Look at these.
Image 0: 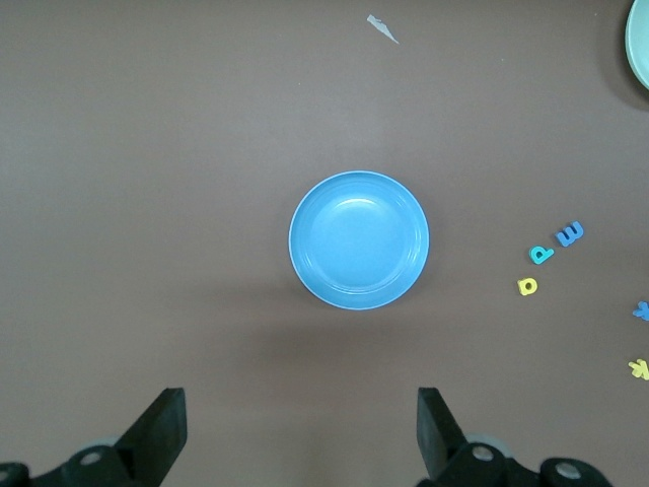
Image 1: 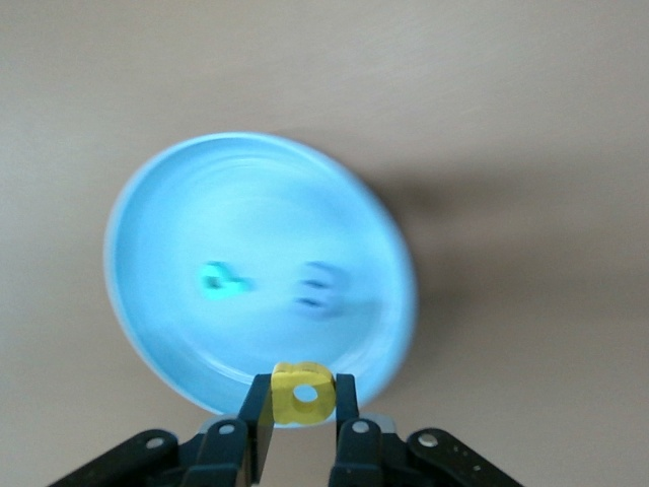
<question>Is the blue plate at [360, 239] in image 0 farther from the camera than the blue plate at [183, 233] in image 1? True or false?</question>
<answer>true</answer>
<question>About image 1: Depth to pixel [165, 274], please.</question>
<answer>about 268 millimetres</answer>
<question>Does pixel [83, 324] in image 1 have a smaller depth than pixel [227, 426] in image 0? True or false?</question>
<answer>true</answer>
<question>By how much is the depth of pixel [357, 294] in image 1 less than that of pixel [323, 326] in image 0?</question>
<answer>349 millimetres</answer>
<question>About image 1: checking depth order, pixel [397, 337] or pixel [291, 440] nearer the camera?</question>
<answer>pixel [397, 337]</answer>
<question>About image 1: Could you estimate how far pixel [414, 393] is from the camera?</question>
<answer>about 269 millimetres</answer>
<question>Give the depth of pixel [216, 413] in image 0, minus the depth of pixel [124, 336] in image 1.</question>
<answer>305 millimetres</answer>
